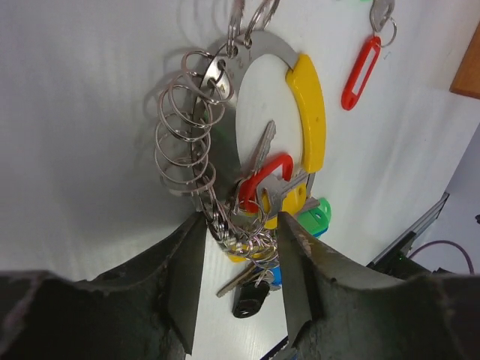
| the red tag @ column 367, row 58 lateral side vs the fingertips | Right. |
| the red tag @ column 367, row 58 forward distance from tips along the gripper's pointing direction | 0.103 m. |
| the yellow handle @ column 302, row 79 left-right relation to gripper | Right. |
| forward TCP travel left to the yellow handle @ column 302, row 79 | 0.056 m. |
